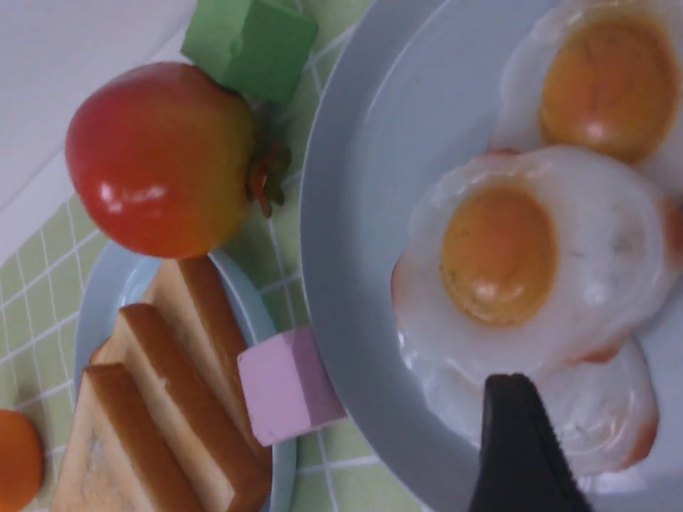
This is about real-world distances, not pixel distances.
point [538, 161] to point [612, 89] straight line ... 27 millimeters
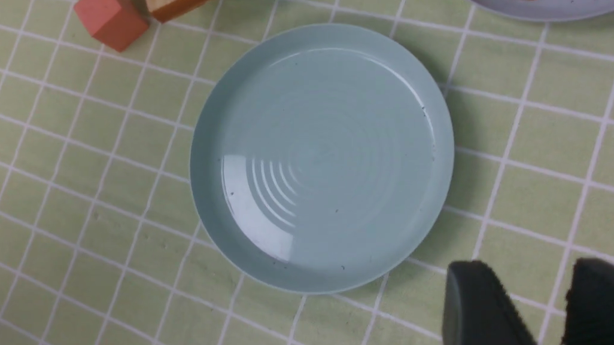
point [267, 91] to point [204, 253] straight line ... 128 millimeters
